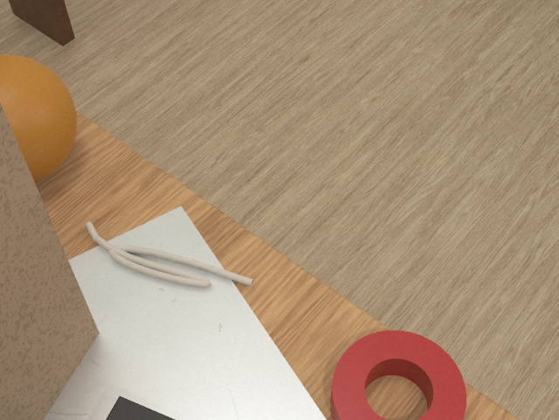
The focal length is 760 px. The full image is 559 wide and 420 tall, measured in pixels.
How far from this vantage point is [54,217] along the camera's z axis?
0.440 m

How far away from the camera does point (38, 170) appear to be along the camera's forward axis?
1.396ft

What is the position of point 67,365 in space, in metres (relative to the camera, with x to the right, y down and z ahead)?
(-0.103, 0.076, 0.372)

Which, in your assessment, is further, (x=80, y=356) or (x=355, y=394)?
(x=80, y=356)

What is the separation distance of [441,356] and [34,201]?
7.86 inches

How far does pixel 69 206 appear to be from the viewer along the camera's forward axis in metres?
0.445

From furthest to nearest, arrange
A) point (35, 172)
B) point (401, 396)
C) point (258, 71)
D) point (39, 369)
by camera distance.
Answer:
1. point (258, 71)
2. point (35, 172)
3. point (401, 396)
4. point (39, 369)

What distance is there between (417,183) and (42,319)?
50.89 inches

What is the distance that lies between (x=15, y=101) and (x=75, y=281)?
0.377 feet

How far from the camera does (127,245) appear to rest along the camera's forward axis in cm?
42.3

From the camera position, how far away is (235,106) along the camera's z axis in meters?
1.699

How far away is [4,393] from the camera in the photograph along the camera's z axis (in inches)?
12.80

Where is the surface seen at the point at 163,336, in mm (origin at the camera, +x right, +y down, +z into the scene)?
(-60, 65, 393)

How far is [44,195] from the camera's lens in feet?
1.475

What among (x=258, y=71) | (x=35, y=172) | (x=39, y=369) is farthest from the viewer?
(x=258, y=71)

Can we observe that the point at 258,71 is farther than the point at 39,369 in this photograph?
Yes

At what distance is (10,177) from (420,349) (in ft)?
0.670

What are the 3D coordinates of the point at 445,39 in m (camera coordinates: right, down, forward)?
(0.396, -0.406, 1.822)

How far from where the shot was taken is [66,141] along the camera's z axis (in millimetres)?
431

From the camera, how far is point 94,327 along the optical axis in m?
0.387

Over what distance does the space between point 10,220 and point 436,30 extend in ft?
5.532

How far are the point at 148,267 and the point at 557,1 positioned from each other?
1.761 meters

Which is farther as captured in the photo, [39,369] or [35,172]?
[35,172]
